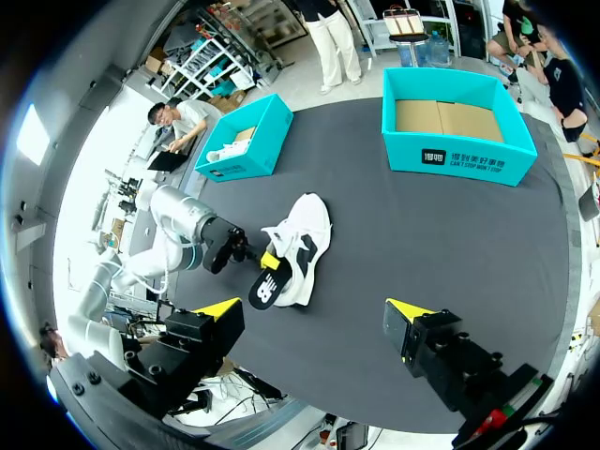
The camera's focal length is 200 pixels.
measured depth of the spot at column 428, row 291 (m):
0.353
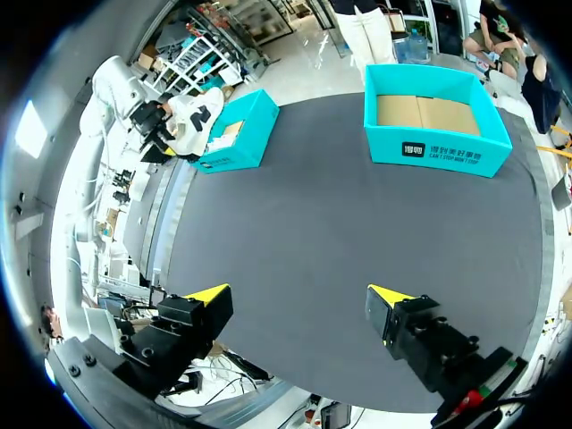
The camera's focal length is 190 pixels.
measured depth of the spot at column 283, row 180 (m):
0.583
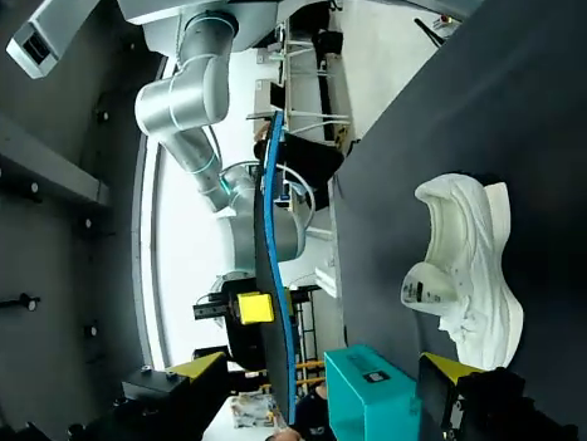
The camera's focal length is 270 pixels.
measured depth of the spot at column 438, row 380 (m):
0.067
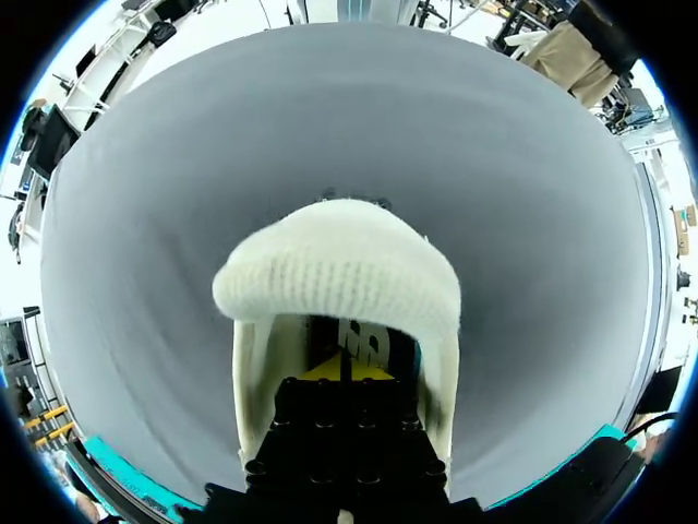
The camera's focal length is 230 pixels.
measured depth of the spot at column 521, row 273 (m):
0.145
